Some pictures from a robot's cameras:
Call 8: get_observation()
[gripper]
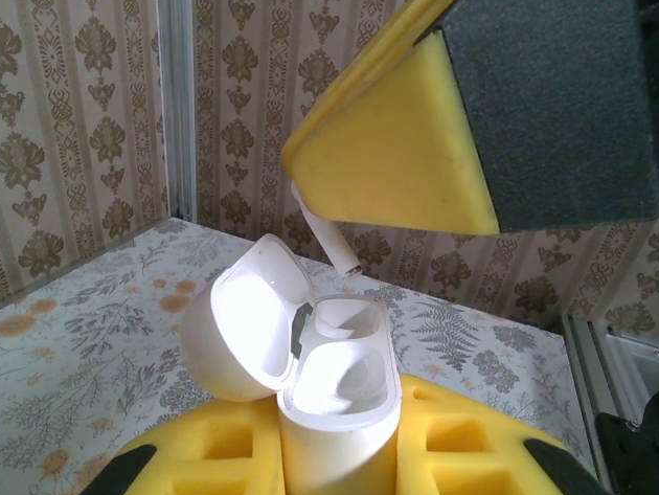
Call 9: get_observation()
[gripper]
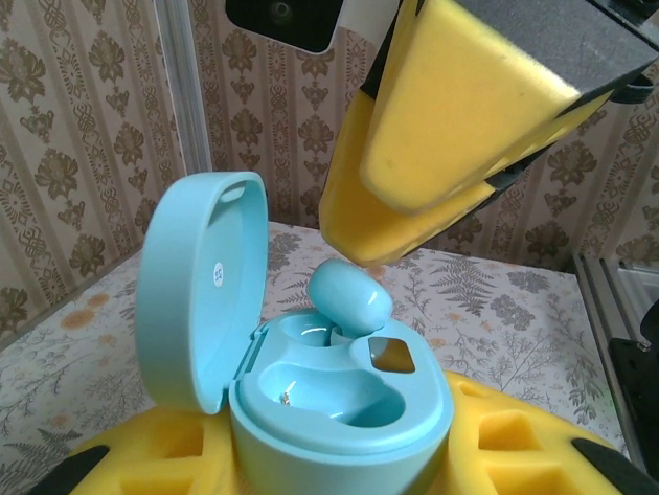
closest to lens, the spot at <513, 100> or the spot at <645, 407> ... the spot at <513, 100>
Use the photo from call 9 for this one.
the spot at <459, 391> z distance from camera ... 8.1 cm
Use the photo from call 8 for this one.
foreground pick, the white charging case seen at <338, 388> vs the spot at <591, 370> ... the white charging case seen at <338, 388>
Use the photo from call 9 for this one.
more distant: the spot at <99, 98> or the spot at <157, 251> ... the spot at <99, 98>
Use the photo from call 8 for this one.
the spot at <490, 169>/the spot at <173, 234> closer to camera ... the spot at <490, 169>
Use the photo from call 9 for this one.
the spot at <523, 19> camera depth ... 7.8 cm
